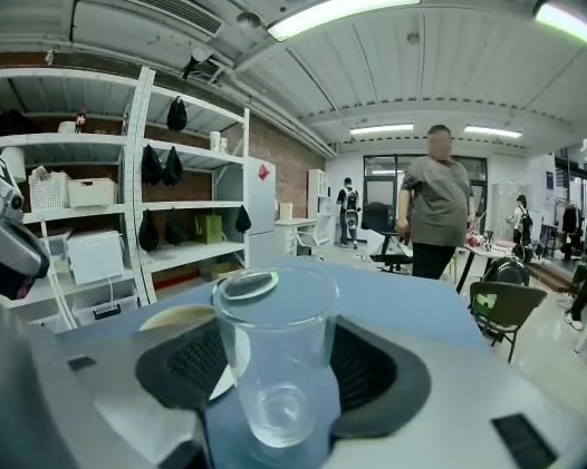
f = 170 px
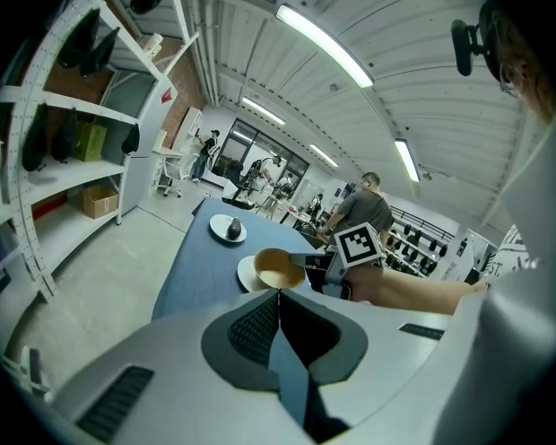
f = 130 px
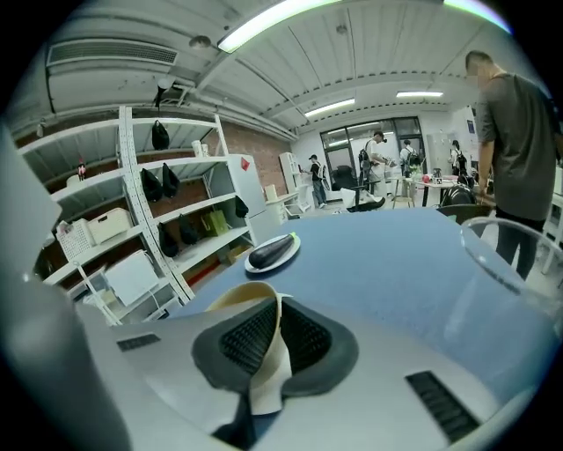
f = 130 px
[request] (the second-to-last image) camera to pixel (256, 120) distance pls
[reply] 13.7 ft or so.
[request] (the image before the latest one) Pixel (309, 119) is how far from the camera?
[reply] Around 9.5 ft.
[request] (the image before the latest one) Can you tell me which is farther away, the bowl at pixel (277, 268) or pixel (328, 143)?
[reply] Pixel (328, 143) is further away.
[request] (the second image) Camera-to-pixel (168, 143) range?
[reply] About 7.6 ft from the camera.
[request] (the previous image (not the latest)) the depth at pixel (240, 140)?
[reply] 14.5 ft or so.
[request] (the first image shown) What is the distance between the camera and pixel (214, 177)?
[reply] Roughly 5.9 ft from the viewpoint.
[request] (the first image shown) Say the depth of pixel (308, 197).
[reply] I'd estimate 12.9 ft.
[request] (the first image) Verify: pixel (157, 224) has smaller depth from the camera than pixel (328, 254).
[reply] Yes.
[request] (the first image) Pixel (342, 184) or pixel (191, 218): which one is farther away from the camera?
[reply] pixel (342, 184)
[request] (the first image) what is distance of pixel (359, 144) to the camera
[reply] Looks like 14.1 ft.
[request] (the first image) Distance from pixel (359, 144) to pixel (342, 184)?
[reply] approx 4.2 ft
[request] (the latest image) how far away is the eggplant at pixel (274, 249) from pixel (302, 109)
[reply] About 13.1 ft.
